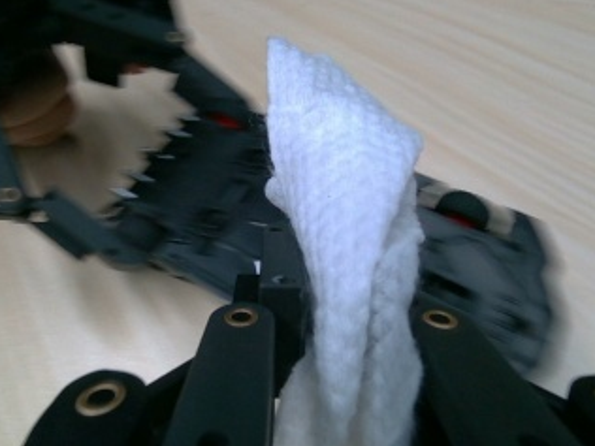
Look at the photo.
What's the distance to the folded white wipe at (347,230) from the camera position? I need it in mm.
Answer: 81 millimeters
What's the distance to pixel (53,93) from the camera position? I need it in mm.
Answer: 170 millimeters
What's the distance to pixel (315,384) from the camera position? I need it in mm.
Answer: 77 millimeters
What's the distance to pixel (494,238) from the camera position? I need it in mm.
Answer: 101 millimeters
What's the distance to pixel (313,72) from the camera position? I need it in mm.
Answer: 101 millimeters
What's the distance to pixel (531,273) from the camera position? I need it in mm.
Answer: 97 millimeters
